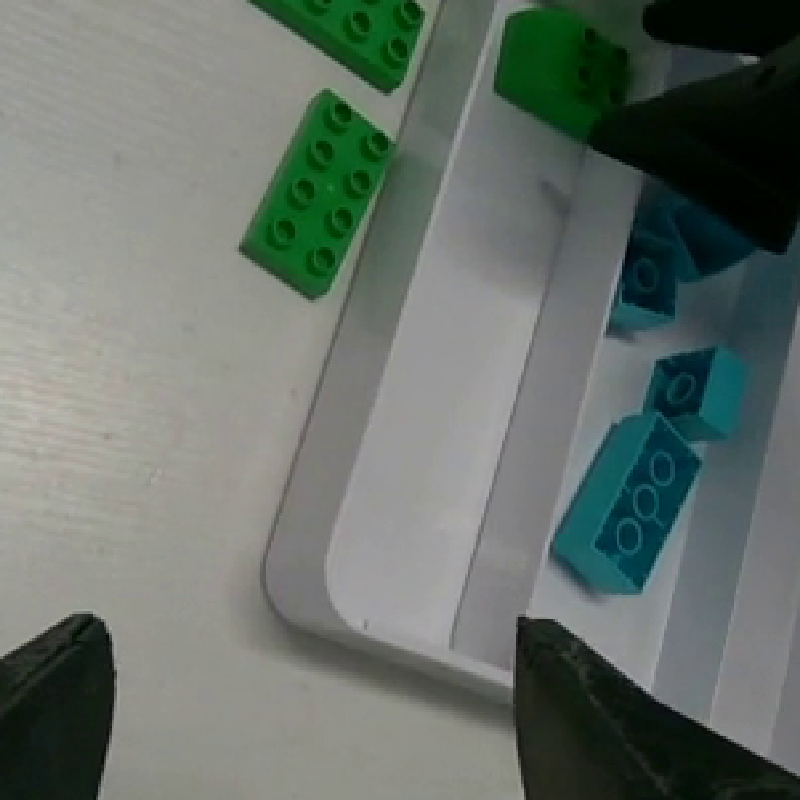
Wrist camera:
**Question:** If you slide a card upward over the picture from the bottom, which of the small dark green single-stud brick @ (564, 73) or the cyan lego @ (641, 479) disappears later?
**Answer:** The small dark green single-stud brick.

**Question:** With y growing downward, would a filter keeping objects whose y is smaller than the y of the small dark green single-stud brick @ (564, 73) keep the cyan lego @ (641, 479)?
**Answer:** No.

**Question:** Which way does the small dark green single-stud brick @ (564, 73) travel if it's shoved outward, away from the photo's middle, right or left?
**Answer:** Right.

